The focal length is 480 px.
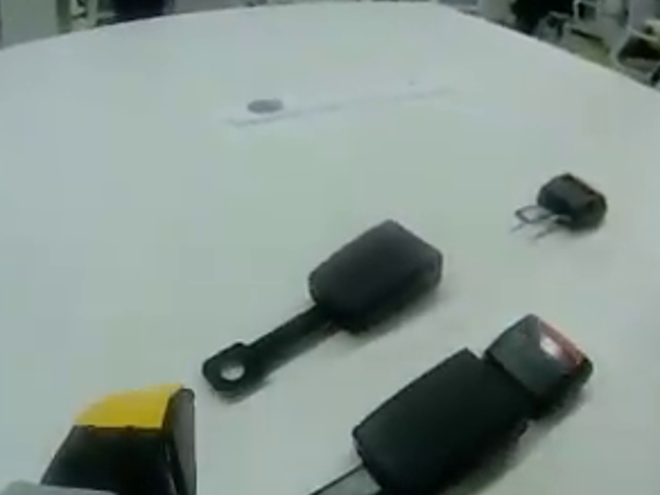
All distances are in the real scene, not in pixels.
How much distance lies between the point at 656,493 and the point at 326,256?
10.03 inches

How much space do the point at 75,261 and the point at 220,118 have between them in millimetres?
251

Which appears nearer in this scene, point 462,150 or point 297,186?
point 297,186

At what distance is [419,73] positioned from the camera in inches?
26.51

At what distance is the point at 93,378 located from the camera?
0.801ft

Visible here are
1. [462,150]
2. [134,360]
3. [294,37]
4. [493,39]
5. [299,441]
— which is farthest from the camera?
[493,39]

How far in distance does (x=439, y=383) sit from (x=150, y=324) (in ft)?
0.57

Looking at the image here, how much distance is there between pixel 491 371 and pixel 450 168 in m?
0.26

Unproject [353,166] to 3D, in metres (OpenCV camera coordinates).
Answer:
(0.021, -0.075, 0.440)

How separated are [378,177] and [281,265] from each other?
0.472 ft

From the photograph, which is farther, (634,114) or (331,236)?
(634,114)

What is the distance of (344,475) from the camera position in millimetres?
209

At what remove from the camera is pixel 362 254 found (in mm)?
297

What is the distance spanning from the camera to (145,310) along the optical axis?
0.29m

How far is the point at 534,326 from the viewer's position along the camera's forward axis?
9.75 inches

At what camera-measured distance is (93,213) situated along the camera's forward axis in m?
0.36

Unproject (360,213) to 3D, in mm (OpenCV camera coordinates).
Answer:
(24, -27, 379)

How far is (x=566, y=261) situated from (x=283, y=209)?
0.22 m

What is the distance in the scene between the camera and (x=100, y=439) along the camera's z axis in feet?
0.28

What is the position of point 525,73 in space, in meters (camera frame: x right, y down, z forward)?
(0.323, -0.292, 0.720)

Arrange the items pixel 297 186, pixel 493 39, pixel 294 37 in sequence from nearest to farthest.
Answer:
pixel 297 186 < pixel 294 37 < pixel 493 39

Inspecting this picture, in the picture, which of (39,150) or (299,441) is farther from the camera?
(39,150)

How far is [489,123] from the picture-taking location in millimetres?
537
